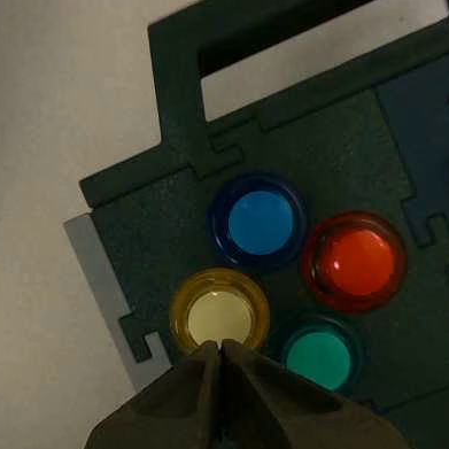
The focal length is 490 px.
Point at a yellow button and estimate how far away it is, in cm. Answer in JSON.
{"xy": [221, 314], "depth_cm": 15.4}
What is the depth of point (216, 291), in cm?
15.5
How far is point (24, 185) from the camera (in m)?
0.251
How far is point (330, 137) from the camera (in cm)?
15.4
